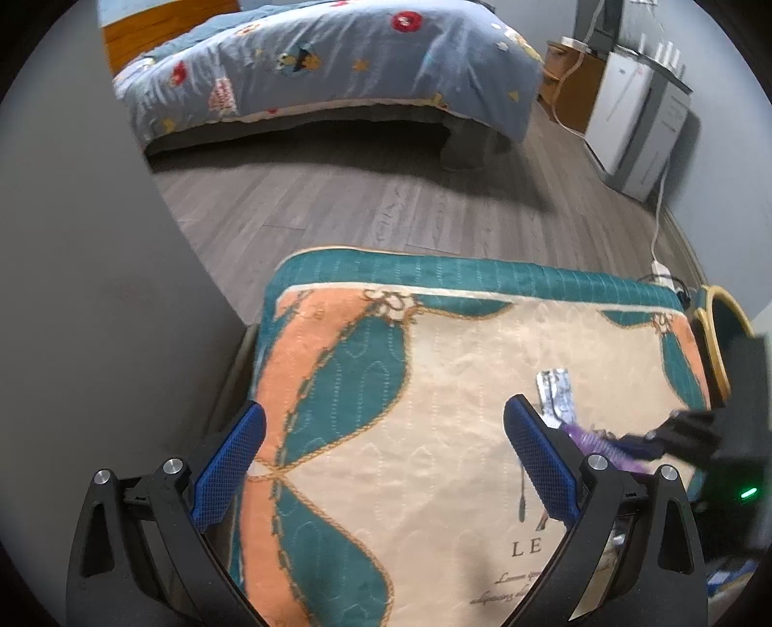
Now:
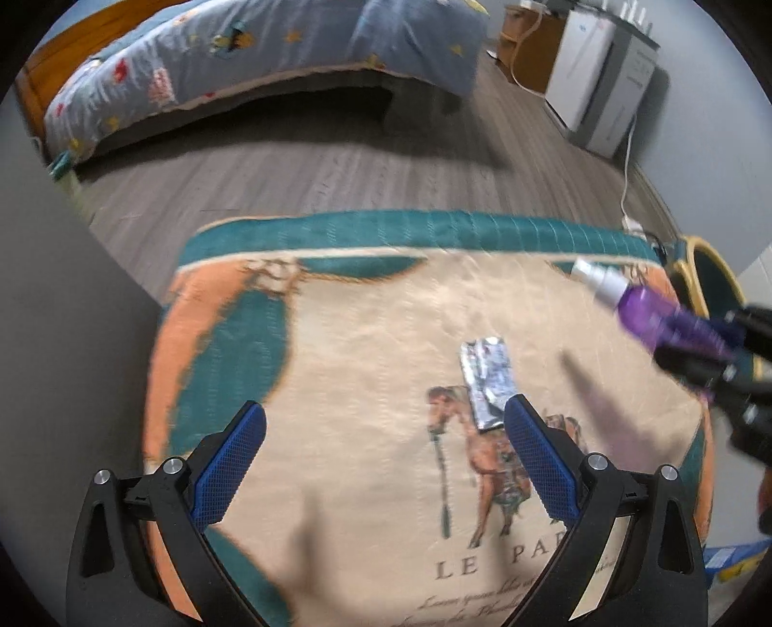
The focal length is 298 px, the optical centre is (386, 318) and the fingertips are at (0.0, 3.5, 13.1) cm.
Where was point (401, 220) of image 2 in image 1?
[493, 269]
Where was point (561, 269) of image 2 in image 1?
[608, 316]
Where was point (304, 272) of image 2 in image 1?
[419, 306]
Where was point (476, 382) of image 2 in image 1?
[547, 401]
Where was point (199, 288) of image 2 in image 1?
[318, 308]
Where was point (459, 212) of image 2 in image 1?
[534, 265]
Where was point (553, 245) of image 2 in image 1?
[603, 296]
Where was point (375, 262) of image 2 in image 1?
[475, 303]
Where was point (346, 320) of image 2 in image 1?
[453, 348]
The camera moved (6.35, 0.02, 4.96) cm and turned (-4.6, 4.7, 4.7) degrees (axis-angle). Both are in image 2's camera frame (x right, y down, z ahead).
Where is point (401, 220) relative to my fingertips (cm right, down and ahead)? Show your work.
Match in image 1: (493, 269)
Lens distortion: too large to triangulate
Depth ≈ 22.4 cm
Right of the camera ≈ 1.2 cm
Down from the camera ≈ -7.7 cm
From the fingertips = (right, down, depth) - fingertips = (1.2, -7.7, 22.4) - (0.0, 3.5, 13.1) = (1.2, -11.2, 9.3) cm
Would closing now pinch that exact spot? no
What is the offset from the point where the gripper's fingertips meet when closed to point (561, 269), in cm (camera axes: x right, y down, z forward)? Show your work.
Match in image 1: (608, 316)
Lens distortion: too large to triangulate
Depth ≈ 21.8 cm
Right of the camera ≈ 14.8 cm
Down from the camera ≈ -4.2 cm
From the fingertips = (right, down, depth) - fingertips = (14.8, -4.2, 21.8) - (0.0, 3.5, 13.1) = (14.8, -7.7, 8.7) cm
Would closing now pinch that exact spot? no
